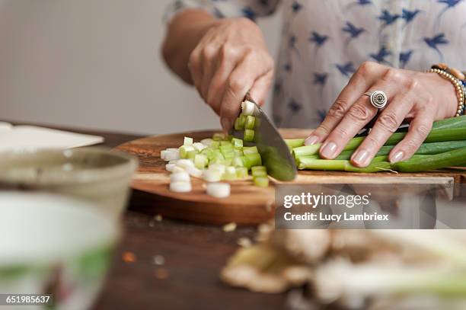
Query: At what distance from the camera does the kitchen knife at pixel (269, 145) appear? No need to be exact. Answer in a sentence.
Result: From the lens, the kitchen knife at pixel (269, 145) is about 79 centimetres away.
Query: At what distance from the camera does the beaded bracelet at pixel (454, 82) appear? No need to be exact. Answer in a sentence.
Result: From the lens, the beaded bracelet at pixel (454, 82) is about 90 centimetres away.
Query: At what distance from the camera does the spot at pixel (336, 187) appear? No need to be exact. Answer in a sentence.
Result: From the lens, the spot at pixel (336, 187) is about 77 centimetres away.
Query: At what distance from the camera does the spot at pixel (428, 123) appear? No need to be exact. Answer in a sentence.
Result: From the lens, the spot at pixel (428, 123) is about 85 centimetres away.
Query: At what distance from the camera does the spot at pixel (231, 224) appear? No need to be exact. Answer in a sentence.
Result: From the lens, the spot at pixel (231, 224) is about 68 centimetres away.
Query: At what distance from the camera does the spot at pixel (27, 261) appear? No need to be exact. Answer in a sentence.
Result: From the lens, the spot at pixel (27, 261) is about 49 centimetres away.
